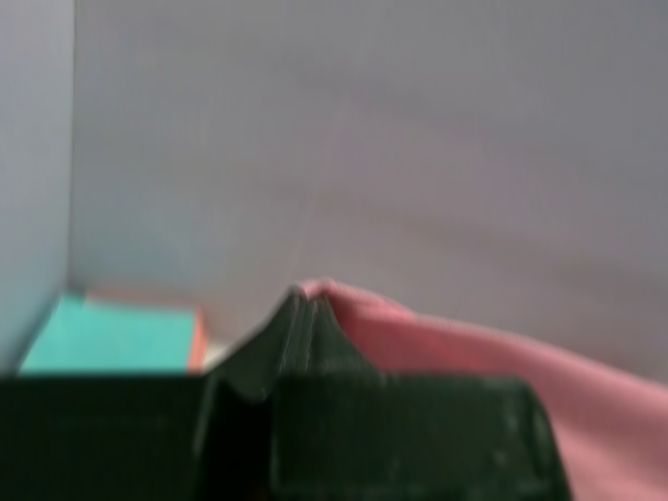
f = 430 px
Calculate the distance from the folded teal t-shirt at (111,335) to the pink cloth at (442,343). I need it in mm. 625
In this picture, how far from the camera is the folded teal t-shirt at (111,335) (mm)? 658
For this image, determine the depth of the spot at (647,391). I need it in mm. 174
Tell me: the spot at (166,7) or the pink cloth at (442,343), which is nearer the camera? pink cloth at (442,343)
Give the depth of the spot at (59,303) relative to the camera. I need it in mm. 692
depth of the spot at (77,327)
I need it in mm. 658
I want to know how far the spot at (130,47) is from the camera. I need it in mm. 588
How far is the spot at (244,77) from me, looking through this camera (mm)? 613
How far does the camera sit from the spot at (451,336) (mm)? 177
